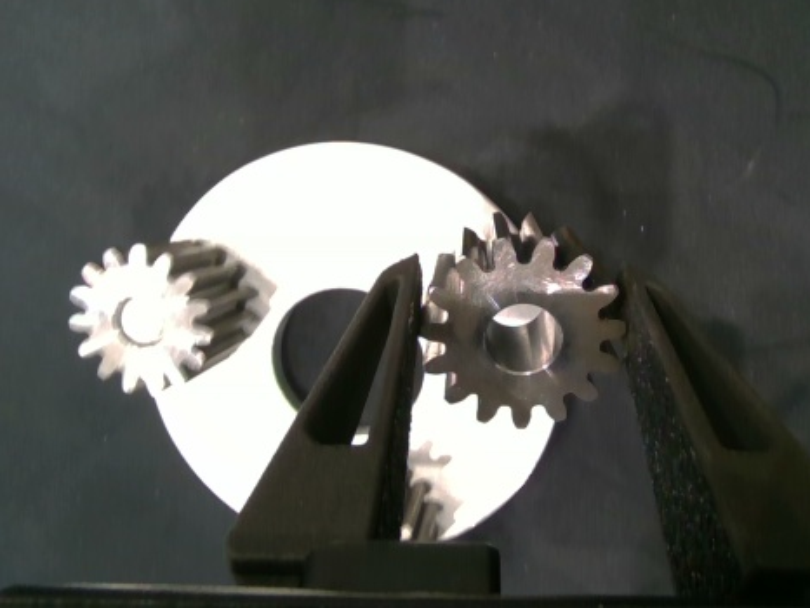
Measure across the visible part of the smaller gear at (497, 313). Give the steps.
Real size ≈ 3.7 cm
Edges: (437, 271), (588, 376)
Size in the image = √((588 − 437)² + (376 − 271)²) = 184 px
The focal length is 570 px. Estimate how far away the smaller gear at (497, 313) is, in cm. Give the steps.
Depth = focal length × real size / size in the image = 570 × 3.7 / 184 = 11.5 cm
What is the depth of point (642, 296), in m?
0.107
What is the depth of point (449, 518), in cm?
18.9
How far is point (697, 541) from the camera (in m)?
0.078
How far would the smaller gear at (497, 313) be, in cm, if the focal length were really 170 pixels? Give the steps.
Depth = focal length × real size / size in the image = 170 × 3.7 / 184 = 3.4 cm
